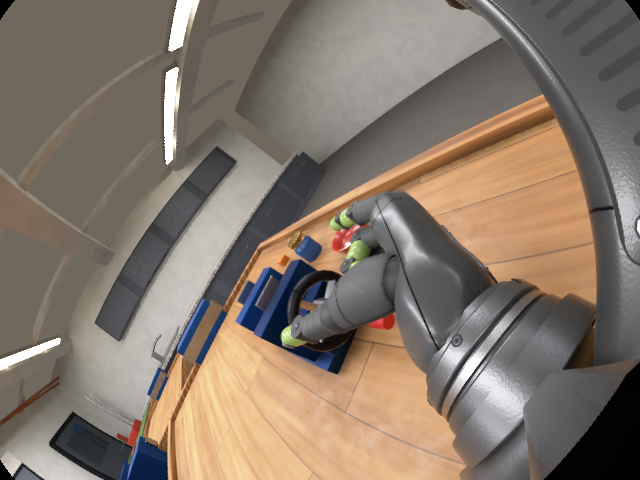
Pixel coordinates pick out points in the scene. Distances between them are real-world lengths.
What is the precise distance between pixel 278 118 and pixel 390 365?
7.03 meters

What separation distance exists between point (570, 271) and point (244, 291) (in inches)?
23.36

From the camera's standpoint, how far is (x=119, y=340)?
330.2cm

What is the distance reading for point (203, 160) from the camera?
509.1cm

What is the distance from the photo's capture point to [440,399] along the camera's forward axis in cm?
5.5

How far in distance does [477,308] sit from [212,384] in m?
1.05

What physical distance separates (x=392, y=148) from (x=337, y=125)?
3.05 metres

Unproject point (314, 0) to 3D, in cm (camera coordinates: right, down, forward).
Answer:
(-10.9, -475.3, 289.9)

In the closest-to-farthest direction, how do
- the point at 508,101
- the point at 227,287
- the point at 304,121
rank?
the point at 508,101 → the point at 227,287 → the point at 304,121

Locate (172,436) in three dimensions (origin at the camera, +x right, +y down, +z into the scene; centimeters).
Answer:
(-77.6, 103.4, 74.2)

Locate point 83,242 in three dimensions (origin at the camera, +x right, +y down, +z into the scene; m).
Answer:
(-3.641, 0.038, 2.286)

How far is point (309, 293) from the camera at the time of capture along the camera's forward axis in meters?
0.36

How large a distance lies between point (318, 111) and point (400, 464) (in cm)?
637.4

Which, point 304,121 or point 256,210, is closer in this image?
point 256,210

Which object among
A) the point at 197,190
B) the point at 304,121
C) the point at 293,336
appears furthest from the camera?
the point at 304,121

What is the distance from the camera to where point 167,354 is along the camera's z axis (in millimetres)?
3158

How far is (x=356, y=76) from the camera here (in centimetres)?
422.1

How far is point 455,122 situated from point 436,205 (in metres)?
2.47

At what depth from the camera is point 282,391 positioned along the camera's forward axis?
0.43 meters

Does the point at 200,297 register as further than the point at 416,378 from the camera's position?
Yes

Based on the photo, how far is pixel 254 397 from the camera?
1.609 ft

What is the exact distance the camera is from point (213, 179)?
5127 millimetres
